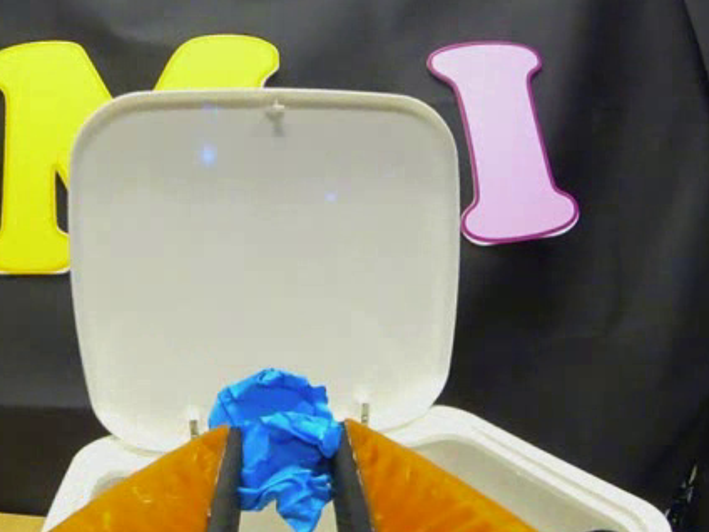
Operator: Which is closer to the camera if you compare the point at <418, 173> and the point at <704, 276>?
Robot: the point at <418, 173>
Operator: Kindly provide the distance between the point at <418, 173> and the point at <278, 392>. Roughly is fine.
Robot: ~6 inches
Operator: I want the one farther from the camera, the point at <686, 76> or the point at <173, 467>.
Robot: the point at <686, 76>
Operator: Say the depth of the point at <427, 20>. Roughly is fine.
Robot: ~26 inches
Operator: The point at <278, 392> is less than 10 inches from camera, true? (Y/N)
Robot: Y
